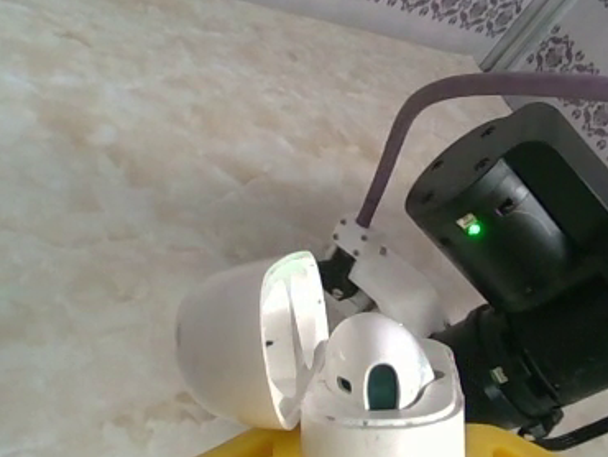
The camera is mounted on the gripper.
**Question:** Please estimate how far pixel (4, 329) lies from the charging case located at (367, 451). [inches] Tell me briefly.
**Answer:** Roughly 12.6 inches.

**Question:** Estimate how far from the lens pixel (607, 235) is. [inches] Answer in a sentence.
**Answer:** I'd estimate 9.1 inches.

**Question:** Find the real distance, not the image one, between pixel (304, 227) and pixel (84, 242). [inches] Tell me briefly.
**Answer:** Around 6.7 inches.

**Question:** Which is more close to camera, the charging case located at (367, 451) or pixel (304, 227)? Reply in plain English.
**Answer:** The charging case located at (367, 451), by the look of it.

**Question:** I wonder if pixel (4, 329) is further away from the camera than pixel (28, 99).
**Answer:** nope

